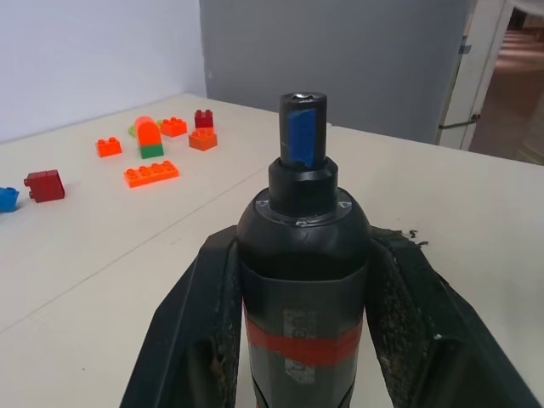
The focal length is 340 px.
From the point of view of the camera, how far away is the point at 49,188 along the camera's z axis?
36.8 cm

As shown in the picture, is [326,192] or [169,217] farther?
[169,217]

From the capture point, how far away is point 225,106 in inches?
28.40

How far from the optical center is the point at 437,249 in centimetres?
29.0

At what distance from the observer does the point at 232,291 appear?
0.231 ft

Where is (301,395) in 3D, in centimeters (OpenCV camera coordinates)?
(0.7, 5.1, 9.0)

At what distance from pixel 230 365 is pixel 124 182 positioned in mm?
394

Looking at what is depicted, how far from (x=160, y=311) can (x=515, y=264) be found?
0.30 m

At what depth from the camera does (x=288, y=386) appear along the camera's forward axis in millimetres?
89

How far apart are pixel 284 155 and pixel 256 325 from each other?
0.143 feet

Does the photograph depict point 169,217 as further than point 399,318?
Yes

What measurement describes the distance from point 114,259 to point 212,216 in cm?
10.0

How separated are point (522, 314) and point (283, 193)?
9.51 inches

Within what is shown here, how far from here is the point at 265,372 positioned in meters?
0.09

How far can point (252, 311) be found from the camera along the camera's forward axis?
0.08 metres

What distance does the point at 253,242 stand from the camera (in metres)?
0.08

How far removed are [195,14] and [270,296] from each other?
858 mm

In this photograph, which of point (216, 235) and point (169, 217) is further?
point (169, 217)

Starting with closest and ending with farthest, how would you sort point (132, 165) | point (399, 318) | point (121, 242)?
point (399, 318) → point (121, 242) → point (132, 165)

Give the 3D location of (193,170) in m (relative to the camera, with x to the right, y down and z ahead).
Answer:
(-0.108, -0.048, 0.441)

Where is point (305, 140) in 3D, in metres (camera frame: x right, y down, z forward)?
(0.006, -0.014, 0.071)

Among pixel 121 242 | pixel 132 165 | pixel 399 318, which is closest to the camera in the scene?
pixel 399 318

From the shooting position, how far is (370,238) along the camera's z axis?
0.265ft
